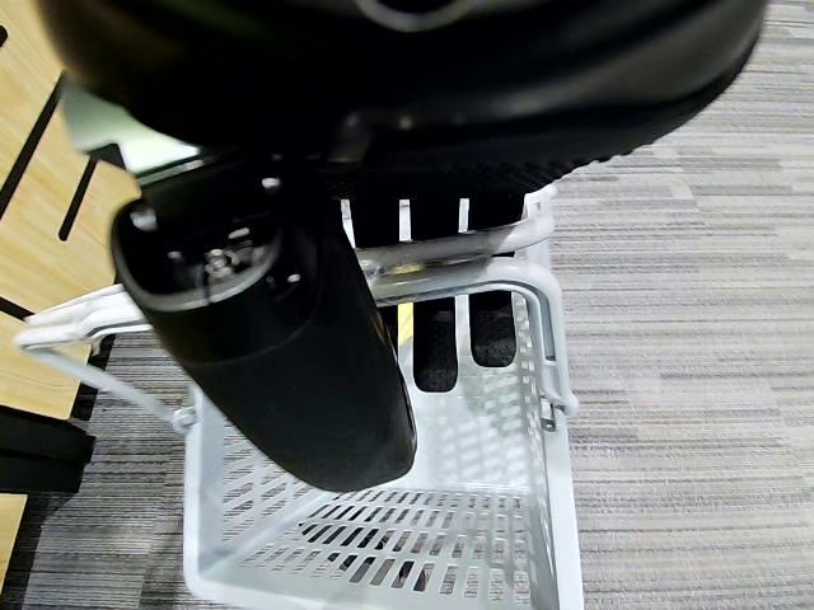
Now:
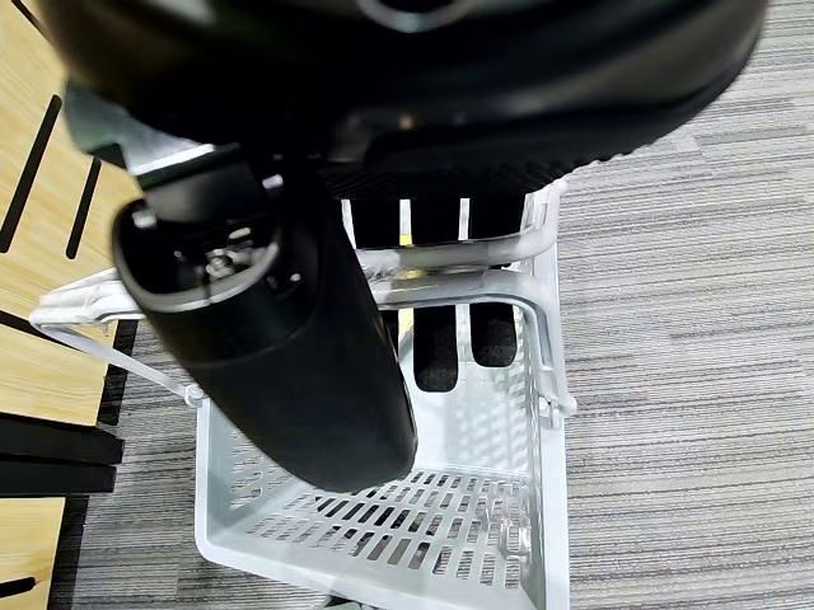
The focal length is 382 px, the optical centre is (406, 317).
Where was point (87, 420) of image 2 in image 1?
[59, 412]
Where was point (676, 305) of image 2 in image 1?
[667, 346]
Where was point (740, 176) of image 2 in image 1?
[731, 228]
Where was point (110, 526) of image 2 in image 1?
[71, 529]
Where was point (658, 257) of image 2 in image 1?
[651, 297]
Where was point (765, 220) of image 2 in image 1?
[751, 272]
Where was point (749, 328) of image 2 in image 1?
[734, 374]
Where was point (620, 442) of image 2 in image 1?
[609, 478]
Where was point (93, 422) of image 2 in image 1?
[66, 415]
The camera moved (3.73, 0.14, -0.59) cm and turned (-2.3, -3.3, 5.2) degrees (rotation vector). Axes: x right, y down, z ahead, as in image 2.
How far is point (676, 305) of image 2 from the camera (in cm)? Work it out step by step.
In image 1: (667, 346)
Lens distortion: small
Without the rotation = (667, 346) rotated by (2.3, 3.3, -5.2) degrees = (701, 306)
Disparity in x = 701 - 676 = 25 px
Pixels from centre = 701 - 406 = 295 px
Depth = (focal length * move right - pixels from centre * move ahead) / disparity = (382 * 3.73 - 295 * (-0.59)) / 25 = (1424.86 - (-174.05)) / 25 = 1598.91 / 25 = 64.0 cm
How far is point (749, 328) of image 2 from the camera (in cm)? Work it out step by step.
In image 1: (734, 374)
Lens distortion: small
Without the rotation = (734, 374) rotated by (2.3, 3.3, -5.2) degrees = (776, 329)
Disparity in x = 776 - 749 = 27 px
Pixels from centre = 776 - 406 = 370 px
Depth = (focal length * move right - pixels from centre * move ahead) / disparity = (382 * 3.73 - 370 * (-0.59)) / 27 = (1424.86 - (-218.3)) / 27 = 1643.16 / 27 = 60.9 cm
